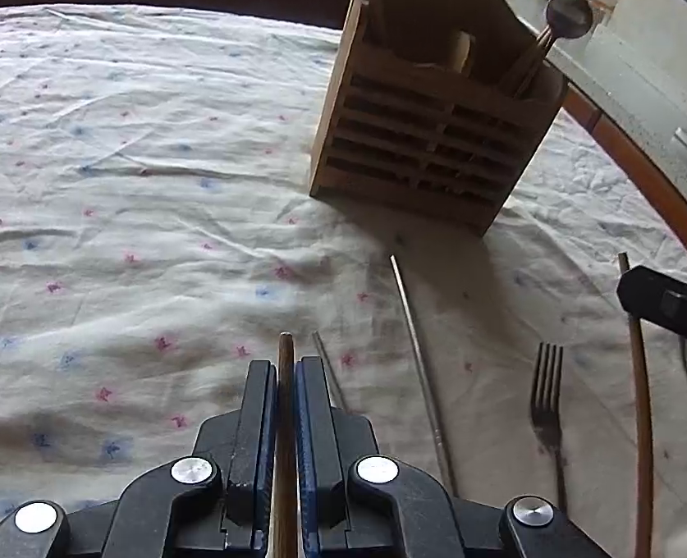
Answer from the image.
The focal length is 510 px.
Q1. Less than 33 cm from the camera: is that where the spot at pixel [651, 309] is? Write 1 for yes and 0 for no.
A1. 1

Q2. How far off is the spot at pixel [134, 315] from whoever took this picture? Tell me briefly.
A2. About 24.0 cm from the camera.

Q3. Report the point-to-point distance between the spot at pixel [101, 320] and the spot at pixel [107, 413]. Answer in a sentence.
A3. My estimate is 5.2 cm.

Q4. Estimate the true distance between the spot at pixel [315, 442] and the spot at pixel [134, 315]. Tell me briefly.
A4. Somewhere around 18.0 cm.

